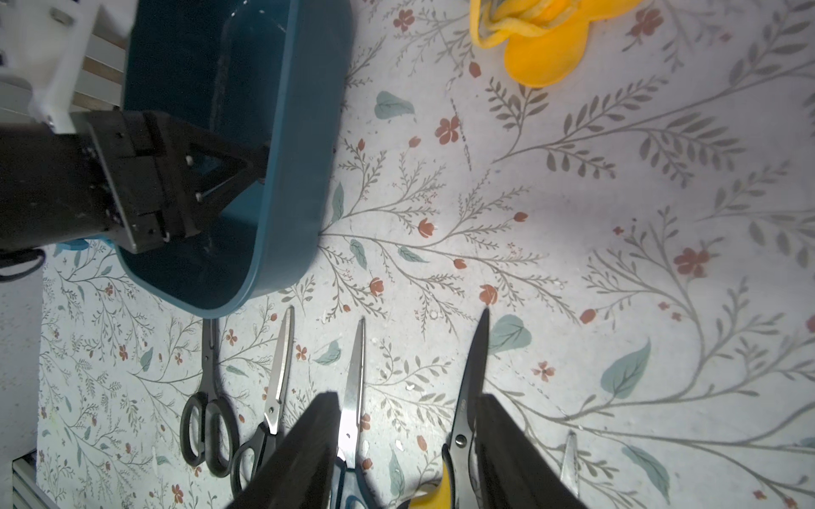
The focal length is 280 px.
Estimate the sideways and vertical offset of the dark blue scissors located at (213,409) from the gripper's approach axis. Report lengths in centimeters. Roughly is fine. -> Shift 18 cm left and 15 cm down.
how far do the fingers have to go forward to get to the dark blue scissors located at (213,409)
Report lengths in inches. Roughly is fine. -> Estimated 4 in.
